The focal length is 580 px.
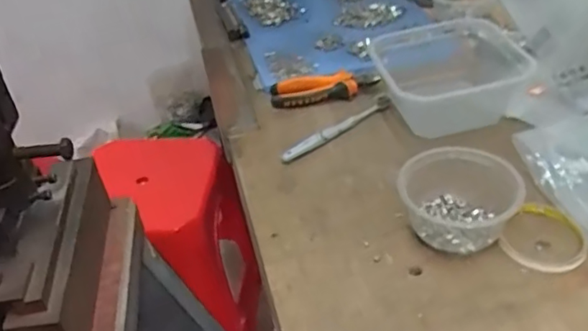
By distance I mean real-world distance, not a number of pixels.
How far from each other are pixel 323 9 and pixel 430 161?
0.488 m

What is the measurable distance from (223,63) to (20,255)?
1.416 ft

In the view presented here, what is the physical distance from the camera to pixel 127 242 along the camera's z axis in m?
0.654

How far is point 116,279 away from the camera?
0.624m

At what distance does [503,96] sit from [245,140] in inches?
12.37

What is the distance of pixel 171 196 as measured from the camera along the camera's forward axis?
107.4 cm

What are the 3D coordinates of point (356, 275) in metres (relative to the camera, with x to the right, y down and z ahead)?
(0.060, 0.104, 0.547)

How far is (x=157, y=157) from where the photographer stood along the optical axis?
3.716ft

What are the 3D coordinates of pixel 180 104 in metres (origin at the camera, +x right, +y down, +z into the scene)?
(-0.325, -0.173, 1.645)

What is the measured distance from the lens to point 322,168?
26.47 inches

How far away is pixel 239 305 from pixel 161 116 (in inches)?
27.46

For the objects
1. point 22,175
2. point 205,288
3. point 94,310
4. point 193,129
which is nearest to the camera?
point 22,175

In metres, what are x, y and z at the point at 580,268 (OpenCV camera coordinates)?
(0.263, 0.095, 0.530)

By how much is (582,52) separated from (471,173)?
11.63 inches

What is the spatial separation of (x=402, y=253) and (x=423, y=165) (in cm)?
9.2

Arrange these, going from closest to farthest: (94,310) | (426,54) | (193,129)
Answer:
(94,310) → (426,54) → (193,129)

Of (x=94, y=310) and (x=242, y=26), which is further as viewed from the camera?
(x=242, y=26)

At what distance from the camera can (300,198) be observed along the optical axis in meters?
0.639

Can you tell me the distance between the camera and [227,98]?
2.641ft

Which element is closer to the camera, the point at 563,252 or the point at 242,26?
the point at 563,252

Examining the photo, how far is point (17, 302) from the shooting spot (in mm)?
490

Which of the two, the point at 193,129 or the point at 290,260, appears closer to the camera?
the point at 290,260

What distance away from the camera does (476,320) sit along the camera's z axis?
0.499 m
